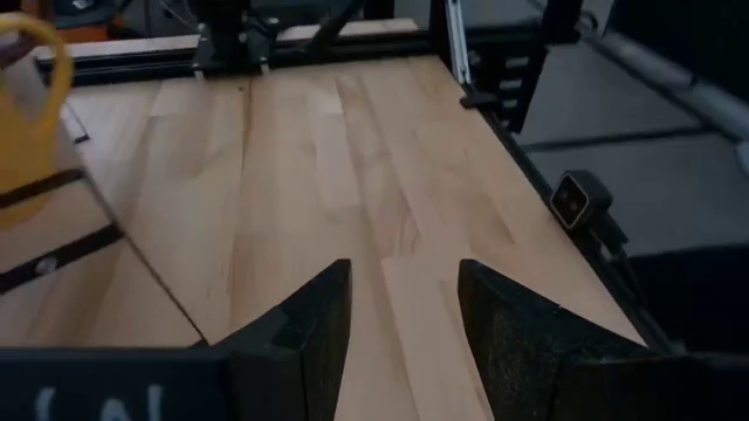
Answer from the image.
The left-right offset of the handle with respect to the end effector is 186 millimetres to the left.
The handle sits 188 millimetres from the camera.
